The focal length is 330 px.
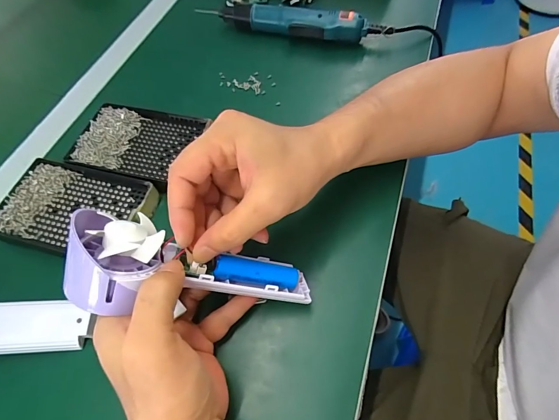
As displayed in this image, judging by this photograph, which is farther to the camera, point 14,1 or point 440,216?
point 14,1

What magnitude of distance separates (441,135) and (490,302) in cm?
24.2

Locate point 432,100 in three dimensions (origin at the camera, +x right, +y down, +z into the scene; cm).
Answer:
(13.6, -9.6, 29.4)

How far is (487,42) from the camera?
1.933 meters

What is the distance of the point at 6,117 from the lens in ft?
1.896

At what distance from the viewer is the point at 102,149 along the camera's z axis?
0.358m

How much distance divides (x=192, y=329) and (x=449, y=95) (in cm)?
30.0

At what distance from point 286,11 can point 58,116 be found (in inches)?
12.78

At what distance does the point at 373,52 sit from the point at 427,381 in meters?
0.428

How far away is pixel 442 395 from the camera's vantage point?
1.220 feet

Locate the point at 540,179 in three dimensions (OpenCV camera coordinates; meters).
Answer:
(0.839, -0.098, 1.052)

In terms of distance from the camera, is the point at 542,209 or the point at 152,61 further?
the point at 542,209

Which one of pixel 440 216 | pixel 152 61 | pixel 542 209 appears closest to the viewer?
pixel 152 61

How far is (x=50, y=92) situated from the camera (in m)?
0.632

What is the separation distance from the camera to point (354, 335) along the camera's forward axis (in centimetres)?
27.4

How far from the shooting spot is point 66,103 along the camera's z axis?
43.5 cm

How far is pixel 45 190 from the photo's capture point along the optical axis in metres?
0.337

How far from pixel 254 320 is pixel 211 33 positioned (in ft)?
1.358

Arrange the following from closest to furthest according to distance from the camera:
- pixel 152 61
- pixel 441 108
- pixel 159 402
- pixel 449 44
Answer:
pixel 159 402
pixel 441 108
pixel 152 61
pixel 449 44

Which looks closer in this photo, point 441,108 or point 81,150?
point 441,108

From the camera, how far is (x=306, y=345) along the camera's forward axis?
272 mm

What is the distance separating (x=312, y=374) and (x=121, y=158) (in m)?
0.286

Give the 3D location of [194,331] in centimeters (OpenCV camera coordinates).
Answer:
(-6.6, 9.4, 25.5)
